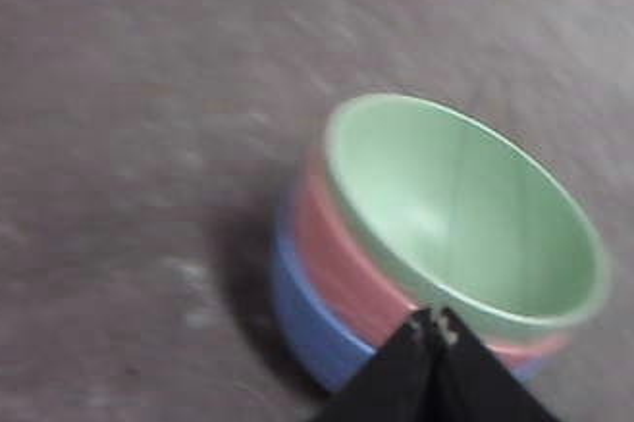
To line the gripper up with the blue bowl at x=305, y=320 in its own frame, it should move 0.05 m to the left and 0.12 m down.
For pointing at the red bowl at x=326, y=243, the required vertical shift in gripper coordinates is down.
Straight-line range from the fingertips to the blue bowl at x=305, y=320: 0.25 m.
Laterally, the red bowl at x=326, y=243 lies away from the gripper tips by 0.04 m to the left.
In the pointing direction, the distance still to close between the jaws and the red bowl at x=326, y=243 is 0.21 m.
